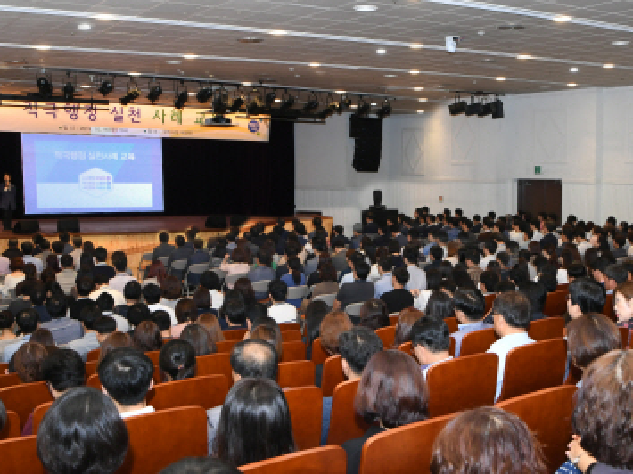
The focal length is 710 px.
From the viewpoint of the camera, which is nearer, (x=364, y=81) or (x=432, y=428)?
(x=432, y=428)

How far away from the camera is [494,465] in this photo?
172 cm

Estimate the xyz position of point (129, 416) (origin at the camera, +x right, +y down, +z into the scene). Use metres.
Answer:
(-0.74, 0.72, 2.92)

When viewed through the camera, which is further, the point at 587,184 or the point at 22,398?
the point at 587,184

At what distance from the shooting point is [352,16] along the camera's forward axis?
28.6 feet

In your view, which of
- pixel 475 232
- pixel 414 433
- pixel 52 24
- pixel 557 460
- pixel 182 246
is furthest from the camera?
pixel 475 232

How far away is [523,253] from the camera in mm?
9327

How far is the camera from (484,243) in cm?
1065

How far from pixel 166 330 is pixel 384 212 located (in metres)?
15.0

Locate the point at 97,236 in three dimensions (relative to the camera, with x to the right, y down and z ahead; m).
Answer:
(-5.31, -0.02, 17.91)

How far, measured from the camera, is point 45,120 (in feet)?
58.1

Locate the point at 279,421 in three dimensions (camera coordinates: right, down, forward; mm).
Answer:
(-127, 645, 2508)

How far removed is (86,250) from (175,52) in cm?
340

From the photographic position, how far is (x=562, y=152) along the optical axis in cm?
1758

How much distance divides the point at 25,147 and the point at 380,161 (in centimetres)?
1007

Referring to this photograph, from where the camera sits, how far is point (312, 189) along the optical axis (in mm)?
23589

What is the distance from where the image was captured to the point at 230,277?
10.2 meters

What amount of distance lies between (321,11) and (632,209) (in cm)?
1091

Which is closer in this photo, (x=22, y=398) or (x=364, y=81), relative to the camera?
(x=22, y=398)

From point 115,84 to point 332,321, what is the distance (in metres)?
12.2

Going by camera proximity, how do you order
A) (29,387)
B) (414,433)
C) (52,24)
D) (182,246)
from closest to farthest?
(414,433) < (29,387) < (52,24) < (182,246)

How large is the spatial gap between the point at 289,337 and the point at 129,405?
117 inches

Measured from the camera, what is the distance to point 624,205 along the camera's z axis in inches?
645
